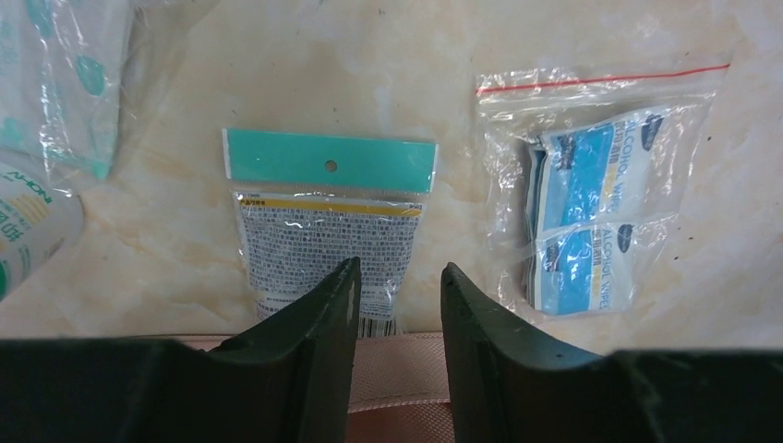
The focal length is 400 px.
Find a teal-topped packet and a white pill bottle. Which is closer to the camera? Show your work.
Teal-topped packet: at (330, 191), depth ≈ 16.0 cm
White pill bottle: at (42, 214), depth ≈ 13.6 cm
Depths: 13.6 < 16.0
Closer to the camera: white pill bottle
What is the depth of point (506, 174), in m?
0.164
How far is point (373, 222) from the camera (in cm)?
16.6
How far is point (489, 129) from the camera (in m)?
0.154
